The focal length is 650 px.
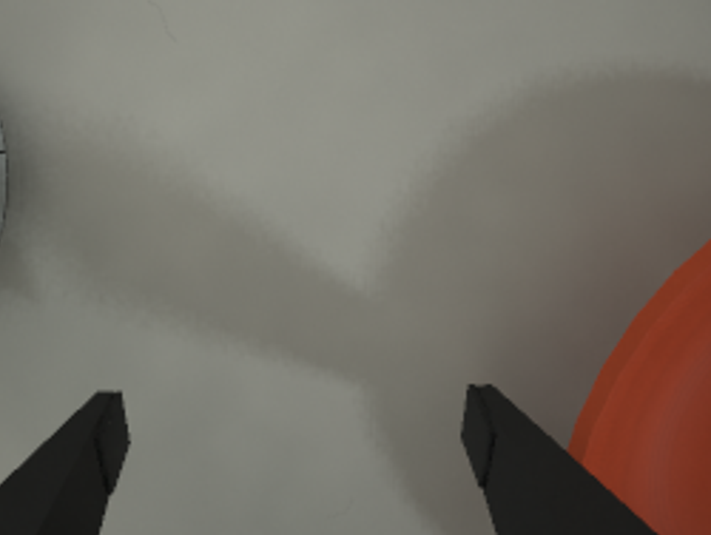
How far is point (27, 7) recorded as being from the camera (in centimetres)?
14.0

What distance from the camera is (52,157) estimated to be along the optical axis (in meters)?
0.141

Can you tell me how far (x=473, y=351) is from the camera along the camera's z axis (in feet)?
0.401

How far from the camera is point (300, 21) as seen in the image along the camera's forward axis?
0.124 metres

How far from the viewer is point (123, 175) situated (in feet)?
0.449

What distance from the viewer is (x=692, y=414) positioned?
109 millimetres

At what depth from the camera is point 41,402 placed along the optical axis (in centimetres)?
14.9

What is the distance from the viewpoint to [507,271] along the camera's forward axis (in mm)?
119
